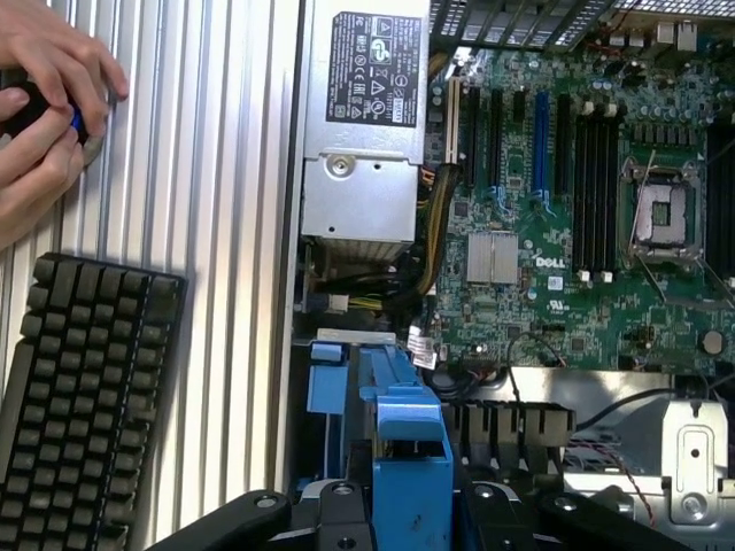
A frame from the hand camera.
How far into the scene is the keyboard, counting from the camera? I need it in m. Leave out the unit.
0.359
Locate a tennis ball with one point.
not in frame
Of the point at x=216, y=199 and the point at x=679, y=487, which one is farther from the camera?
point at x=216, y=199
